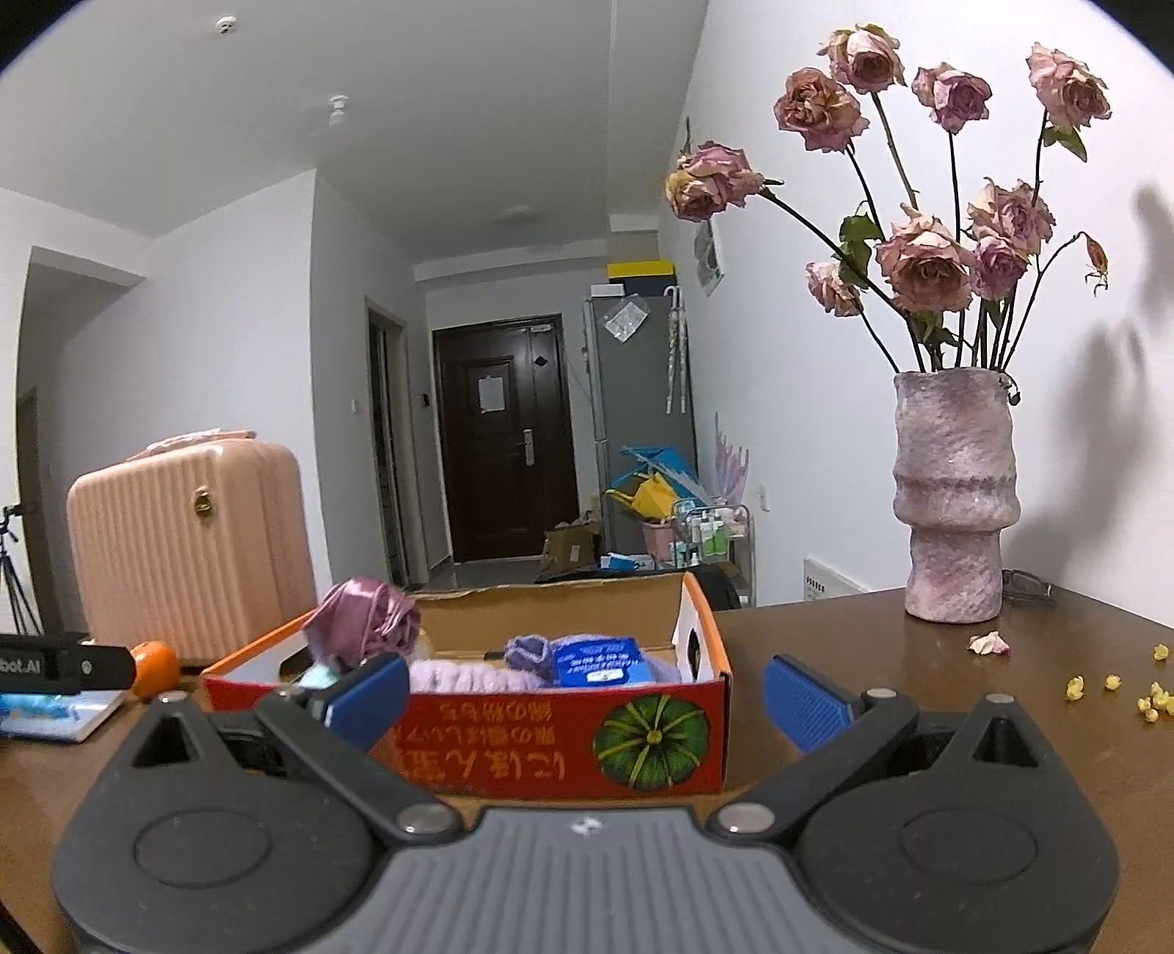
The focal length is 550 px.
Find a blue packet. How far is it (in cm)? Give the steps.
Location: (588, 664)
Edge pixels: (554, 667), (643, 659)
Span in the image = sqrt((643 - 554)^2 + (667 - 659)^2) = 89 px
True span ≈ 5.4 cm
Distance = focal length * true span / span in the image = 550 * 5.4 / 89 = 33.4 cm
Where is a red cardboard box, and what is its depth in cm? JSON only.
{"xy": [642, 740], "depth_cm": 26.1}
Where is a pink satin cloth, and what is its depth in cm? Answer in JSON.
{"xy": [365, 617], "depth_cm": 31.5}
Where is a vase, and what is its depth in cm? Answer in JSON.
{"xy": [955, 455], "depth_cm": 40.7}
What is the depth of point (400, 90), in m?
1.823
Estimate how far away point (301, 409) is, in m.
2.517
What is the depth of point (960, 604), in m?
0.430
